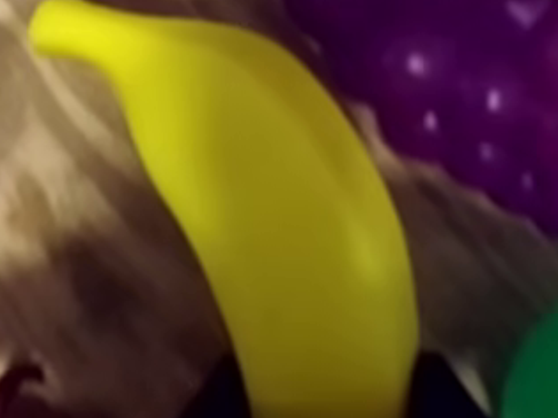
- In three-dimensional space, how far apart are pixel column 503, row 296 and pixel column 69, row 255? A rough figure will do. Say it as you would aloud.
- Four inches.
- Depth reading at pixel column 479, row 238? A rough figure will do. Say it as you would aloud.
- Six inches.
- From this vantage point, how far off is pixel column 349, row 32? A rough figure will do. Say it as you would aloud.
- Four inches.
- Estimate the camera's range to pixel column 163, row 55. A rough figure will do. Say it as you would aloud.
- Five inches.
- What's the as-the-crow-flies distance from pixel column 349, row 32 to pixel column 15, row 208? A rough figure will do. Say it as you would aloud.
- Four inches.
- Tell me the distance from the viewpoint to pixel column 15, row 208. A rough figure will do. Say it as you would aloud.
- Six inches.
